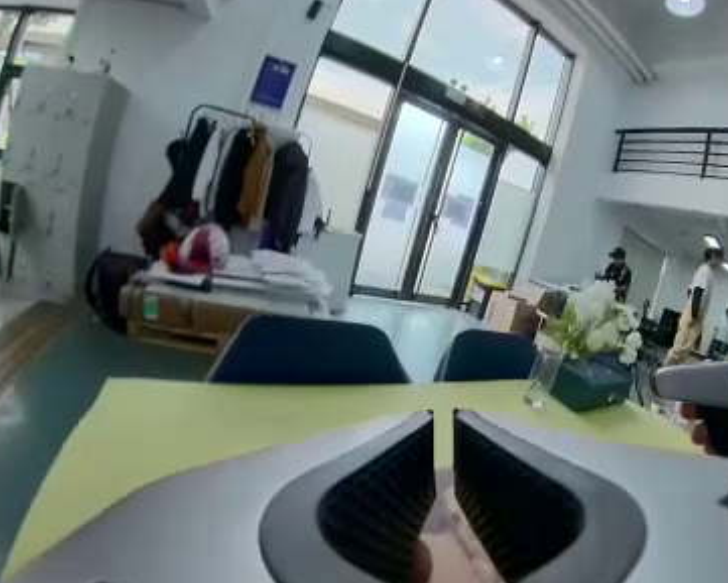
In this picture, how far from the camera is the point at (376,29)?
264 centimeters, roughly.
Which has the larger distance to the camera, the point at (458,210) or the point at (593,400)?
The point at (458,210), it's more distant.
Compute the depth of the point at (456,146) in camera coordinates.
That's 335 centimeters.
